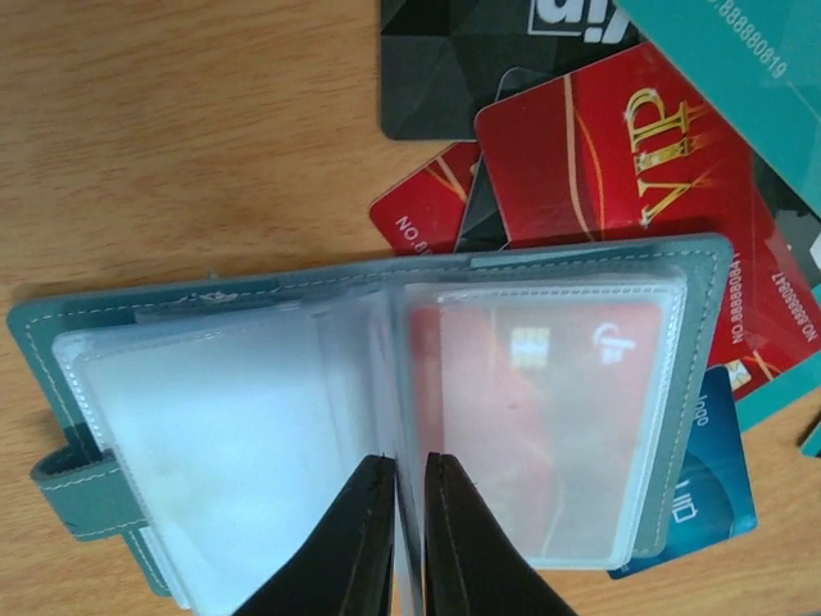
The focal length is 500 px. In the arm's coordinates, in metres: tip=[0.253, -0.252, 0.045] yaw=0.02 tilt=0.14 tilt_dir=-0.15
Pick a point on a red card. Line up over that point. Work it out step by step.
Red card: pixel (420, 214)
Going straight down, the gripper lands at: (395, 400)
Error right in the picture ~ 0.007 m
Error up in the picture ~ 0.041 m
Picture right, in the arm's axes = (cos(yaw), sin(yaw)) = (cos(0.02), sin(0.02)) = (1.000, 0.020)
Picture up, in the arm's axes = (-sin(yaw), cos(yaw)) = (-0.020, 1.000)
Move = error right * picture right + error up * picture up = 0.007 * (1.000, 0.020) + 0.041 * (-0.020, 1.000) = (0.006, 0.041) m
Target = tip + move = (0.253, -0.252) + (0.006, 0.041) = (0.259, -0.211) m
Distance to move = sqrt(0.006**2 + 0.041**2) = 0.041 m
Lined up already (within 0.02 m)? 0.041 >= 0.02, so no
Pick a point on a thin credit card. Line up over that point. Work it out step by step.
Thin credit card: pixel (713, 506)
Going straight down, the gripper lands at: (395, 400)
Error right in the picture ~ 0.106 m
Error up in the picture ~ -0.061 m
Picture right, in the arm's axes = (cos(yaw), sin(yaw)) = (cos(0.02), sin(0.02)) = (1.000, 0.020)
Picture up, in the arm's axes = (-sin(yaw), cos(yaw)) = (-0.020, 1.000)
Move = error right * picture right + error up * picture up = 0.106 * (1.000, 0.020) + (-0.061) * (-0.020, 1.000) = (0.107, -0.059) m
Target = tip + move = (0.253, -0.252) + (0.107, -0.059) = (0.360, -0.311) m
Distance to move = sqrt(0.107**2 + (-0.059)**2) = 0.122 m
Lined up already (within 0.02 m)? 0.122 >= 0.02, so no
